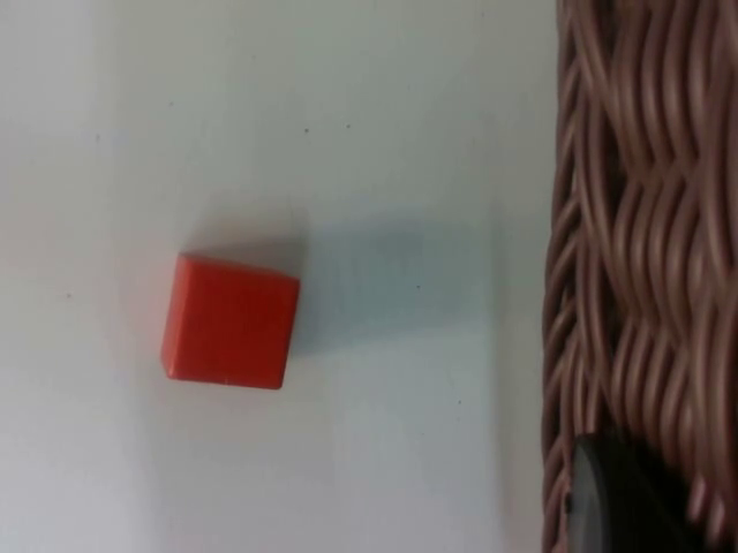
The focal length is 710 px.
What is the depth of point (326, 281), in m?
0.212
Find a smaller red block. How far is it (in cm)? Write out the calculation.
Pixel: (227, 323)
Edge pixels: (219, 383), (240, 264)
Size in pixels = sqrt((240 - 219)**2 + (383 - 264)**2) = 121 px
True size ~ 3.2 cm
Depth = focal length * true size / size in pixels = 710 * 3.2 / 121 = 18.8 cm
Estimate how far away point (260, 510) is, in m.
0.211
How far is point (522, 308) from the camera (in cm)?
23.9
